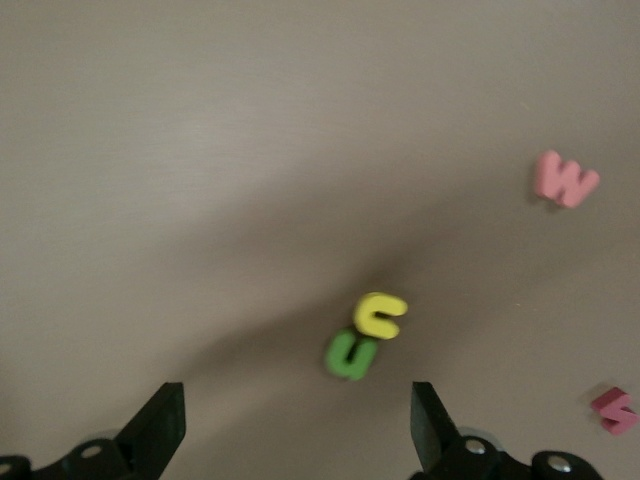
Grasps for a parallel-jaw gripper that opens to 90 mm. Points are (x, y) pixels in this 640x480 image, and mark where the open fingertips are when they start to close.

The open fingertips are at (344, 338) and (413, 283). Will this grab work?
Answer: No

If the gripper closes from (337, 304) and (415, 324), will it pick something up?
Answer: Yes

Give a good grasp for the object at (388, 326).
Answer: [[349, 262], [405, 364]]

